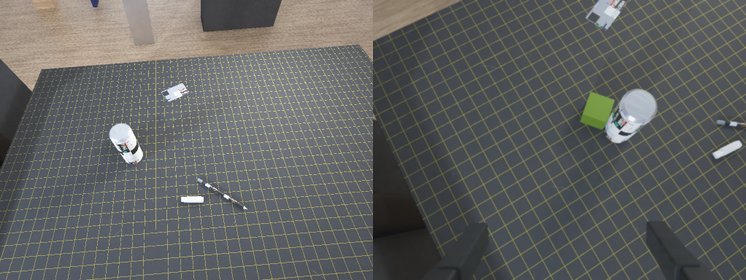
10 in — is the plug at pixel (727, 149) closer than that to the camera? No
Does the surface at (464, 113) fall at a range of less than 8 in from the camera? No
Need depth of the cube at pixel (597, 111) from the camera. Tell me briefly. Close to 18.0 in.
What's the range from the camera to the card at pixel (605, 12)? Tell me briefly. I'd estimate 22.0 in.
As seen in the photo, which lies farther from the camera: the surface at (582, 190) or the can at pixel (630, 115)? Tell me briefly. That would be the surface at (582, 190).
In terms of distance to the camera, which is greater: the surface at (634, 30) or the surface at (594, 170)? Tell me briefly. The surface at (634, 30), by depth.
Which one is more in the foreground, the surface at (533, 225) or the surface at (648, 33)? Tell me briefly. The surface at (533, 225) sits closer.
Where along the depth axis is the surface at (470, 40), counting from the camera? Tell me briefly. Maybe 21.1 in.
